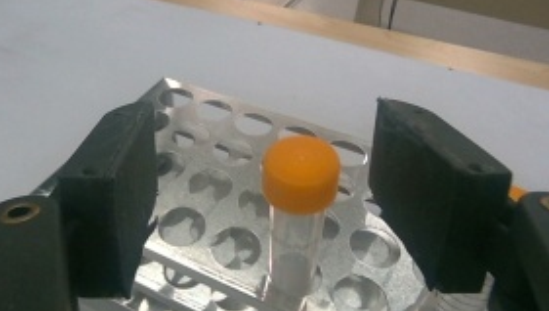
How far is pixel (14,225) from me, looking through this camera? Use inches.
Around 2.4in.
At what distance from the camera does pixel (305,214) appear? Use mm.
118mm, roughly.
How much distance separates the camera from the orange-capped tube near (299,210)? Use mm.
Roughly 116mm.
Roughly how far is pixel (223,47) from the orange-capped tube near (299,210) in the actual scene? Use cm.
~33.2cm
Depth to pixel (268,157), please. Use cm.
Close to 11.8cm.
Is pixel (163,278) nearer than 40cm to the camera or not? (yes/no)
yes
